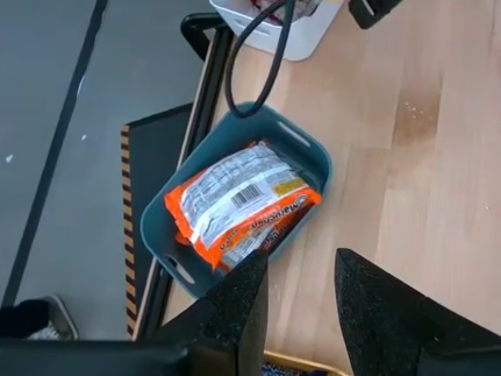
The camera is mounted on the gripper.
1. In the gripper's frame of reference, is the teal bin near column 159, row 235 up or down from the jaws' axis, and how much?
down: 13.3 centimetres
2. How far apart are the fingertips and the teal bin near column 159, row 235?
34.8 centimetres
